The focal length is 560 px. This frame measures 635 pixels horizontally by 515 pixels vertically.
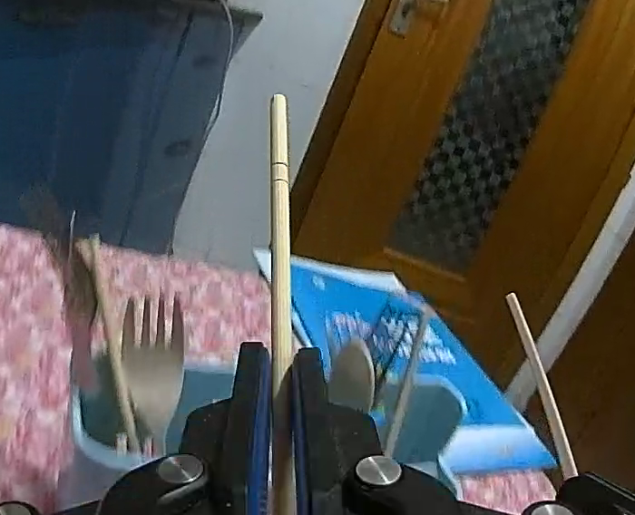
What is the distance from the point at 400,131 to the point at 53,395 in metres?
1.220

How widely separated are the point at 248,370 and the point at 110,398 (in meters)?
0.105

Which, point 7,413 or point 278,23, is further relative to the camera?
point 278,23

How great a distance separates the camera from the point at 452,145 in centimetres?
141.8

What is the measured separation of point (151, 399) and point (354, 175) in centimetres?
126.6

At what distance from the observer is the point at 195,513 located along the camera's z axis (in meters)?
0.073

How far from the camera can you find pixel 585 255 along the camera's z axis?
149.9 centimetres

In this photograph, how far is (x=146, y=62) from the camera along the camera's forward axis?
0.987 meters

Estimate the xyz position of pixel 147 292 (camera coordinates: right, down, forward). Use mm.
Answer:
(-140, 30, 447)

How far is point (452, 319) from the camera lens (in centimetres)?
160.6

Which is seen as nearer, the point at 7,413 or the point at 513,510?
the point at 7,413

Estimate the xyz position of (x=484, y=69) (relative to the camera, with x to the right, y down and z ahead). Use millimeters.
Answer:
(435, -476, 1332)

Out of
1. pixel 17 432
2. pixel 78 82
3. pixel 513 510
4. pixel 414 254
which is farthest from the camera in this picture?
pixel 414 254

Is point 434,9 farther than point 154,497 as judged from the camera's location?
Yes

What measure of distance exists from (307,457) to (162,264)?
434 mm

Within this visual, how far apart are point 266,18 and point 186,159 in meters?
0.450

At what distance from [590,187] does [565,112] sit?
22.5 centimetres

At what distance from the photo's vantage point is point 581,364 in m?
1.374

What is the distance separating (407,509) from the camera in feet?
0.234

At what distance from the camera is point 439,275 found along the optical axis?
5.119 feet

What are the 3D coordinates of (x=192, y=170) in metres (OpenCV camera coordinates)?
(-0.360, -0.249, 1.572)

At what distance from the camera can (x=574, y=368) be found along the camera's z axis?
4.590 ft

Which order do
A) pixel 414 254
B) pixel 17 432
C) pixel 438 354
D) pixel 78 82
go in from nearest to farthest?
pixel 17 432
pixel 438 354
pixel 78 82
pixel 414 254
